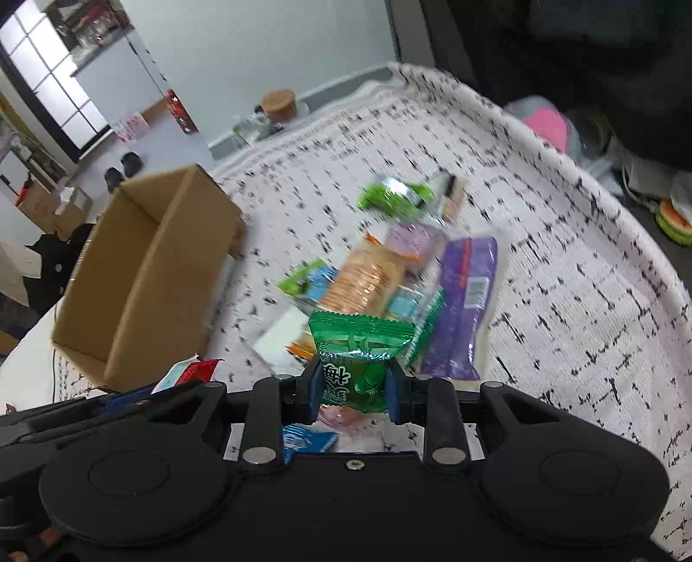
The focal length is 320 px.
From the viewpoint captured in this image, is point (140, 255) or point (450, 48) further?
point (140, 255)

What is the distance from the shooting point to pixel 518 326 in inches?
8.37

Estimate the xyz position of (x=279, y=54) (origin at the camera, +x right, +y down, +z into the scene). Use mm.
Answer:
(-306, -918, 1027)

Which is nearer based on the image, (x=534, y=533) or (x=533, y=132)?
(x=534, y=533)

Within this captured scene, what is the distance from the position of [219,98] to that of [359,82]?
61.7 cm

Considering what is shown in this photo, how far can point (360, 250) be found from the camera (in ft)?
0.75

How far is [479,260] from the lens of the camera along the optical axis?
21.6 cm

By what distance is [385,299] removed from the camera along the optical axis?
0.22m

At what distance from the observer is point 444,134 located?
0.31 m

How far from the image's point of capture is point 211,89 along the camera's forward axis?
40.50 inches

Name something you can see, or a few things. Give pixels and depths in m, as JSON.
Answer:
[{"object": "orange cracker pack", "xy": [368, 276], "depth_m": 0.215}, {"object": "green snack packet", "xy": [357, 350], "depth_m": 0.130}, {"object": "purple pack", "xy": [465, 294], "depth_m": 0.212}]

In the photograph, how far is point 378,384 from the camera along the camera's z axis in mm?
127

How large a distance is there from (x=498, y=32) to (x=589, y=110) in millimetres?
133

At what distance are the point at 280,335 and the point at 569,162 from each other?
27.1 centimetres

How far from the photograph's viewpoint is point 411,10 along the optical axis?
34.58 inches

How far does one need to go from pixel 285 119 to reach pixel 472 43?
1038mm

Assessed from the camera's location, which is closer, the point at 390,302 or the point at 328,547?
the point at 328,547

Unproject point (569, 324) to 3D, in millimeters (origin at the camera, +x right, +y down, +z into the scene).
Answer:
(158, 29, 200)
